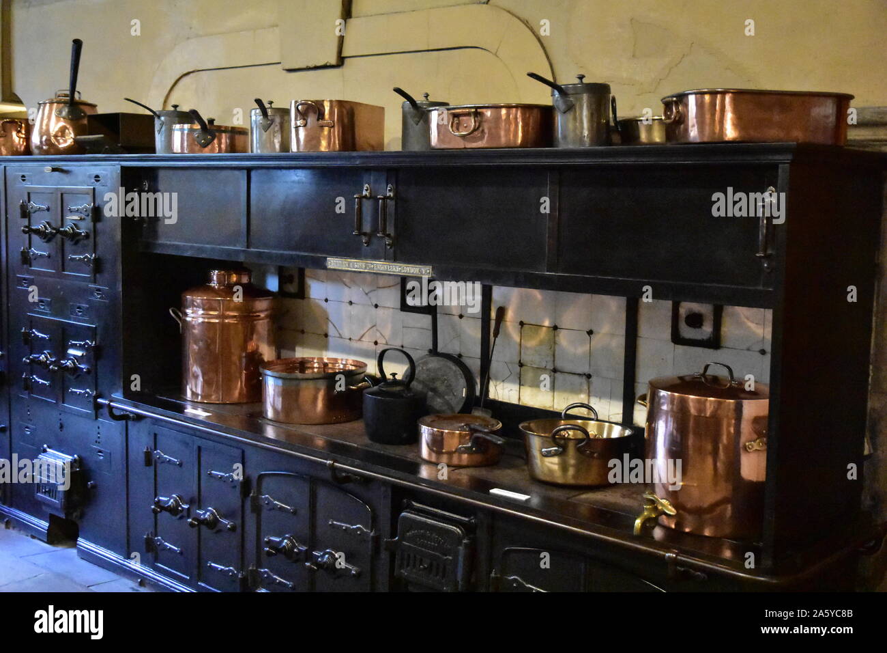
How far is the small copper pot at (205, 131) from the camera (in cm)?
425.0
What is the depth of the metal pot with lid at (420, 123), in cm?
359.2
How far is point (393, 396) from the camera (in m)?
3.822
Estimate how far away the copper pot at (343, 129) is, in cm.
378.1
